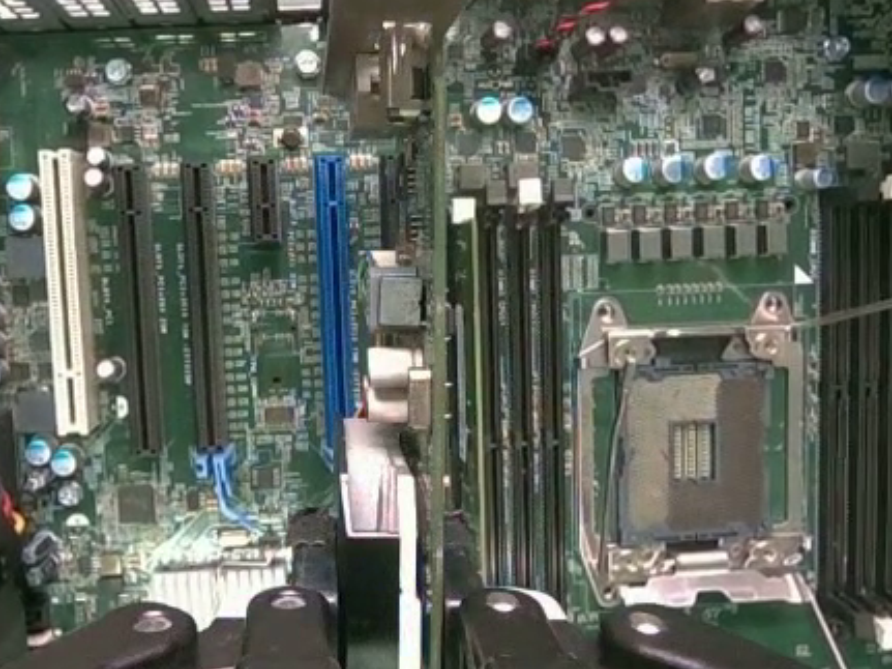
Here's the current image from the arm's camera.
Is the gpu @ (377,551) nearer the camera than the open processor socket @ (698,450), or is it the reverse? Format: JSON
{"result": "gpu"}
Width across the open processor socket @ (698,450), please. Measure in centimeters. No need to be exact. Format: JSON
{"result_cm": 8}
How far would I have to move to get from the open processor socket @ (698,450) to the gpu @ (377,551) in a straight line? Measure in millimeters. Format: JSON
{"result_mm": 187}
